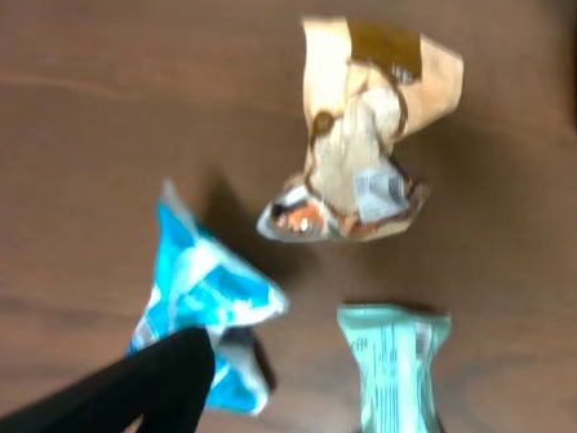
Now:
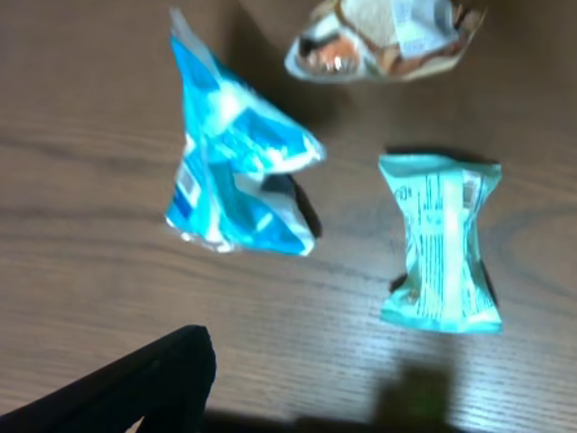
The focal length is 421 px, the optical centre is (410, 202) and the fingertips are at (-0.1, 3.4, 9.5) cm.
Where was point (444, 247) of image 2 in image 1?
[399, 399]
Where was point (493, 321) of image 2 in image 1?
out of view
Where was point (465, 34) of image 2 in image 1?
[415, 202]
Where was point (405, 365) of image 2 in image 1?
out of view
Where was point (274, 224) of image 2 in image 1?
[229, 378]
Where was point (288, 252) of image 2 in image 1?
[240, 409]
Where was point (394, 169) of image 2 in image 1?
[351, 321]
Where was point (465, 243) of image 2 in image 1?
[419, 395]
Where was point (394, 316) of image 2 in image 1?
out of view
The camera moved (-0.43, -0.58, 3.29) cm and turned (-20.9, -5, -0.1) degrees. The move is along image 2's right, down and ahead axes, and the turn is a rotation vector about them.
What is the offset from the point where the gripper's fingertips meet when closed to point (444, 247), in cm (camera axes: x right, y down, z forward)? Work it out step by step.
In image 1: (399, 399)
Lens distortion: small, but the point shifts too little to triangulate reliably
Estimated depth ≈ 27.6 cm
Right of the camera = (x - centre x) × depth / focal length = (444 - 410) × 27.6 / 421 = 2.2 cm
Down from the camera = (y - centre y) × depth / focal length = (247 - 202) × 27.6 / 421 = 3.0 cm
Offset = (right, down, depth) - fingertips = (2.2, 3.0, 27.6) - (-0.1, 3.4, 9.5) = (2.3, -0.4, 18.1) cm
Between the fingers? no
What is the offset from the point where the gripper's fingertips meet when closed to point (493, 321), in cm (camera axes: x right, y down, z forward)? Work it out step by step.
In image 1: out of view, so can't triangulate
Estimated depth ≈ 29.8 cm
Right of the camera = (x - centre x) × depth / focal length = (493 - 410) × 29.8 / 421 = 5.9 cm
Down from the camera = (y - centre y) × depth / focal length = (321 - 202) × 29.8 / 421 = 8.4 cm
Offset = (right, down, depth) - fingertips = (5.9, 8.4, 29.8) - (-0.1, 3.4, 9.5) = (6.0, 5.0, 20.3) cm
Between the fingers? no
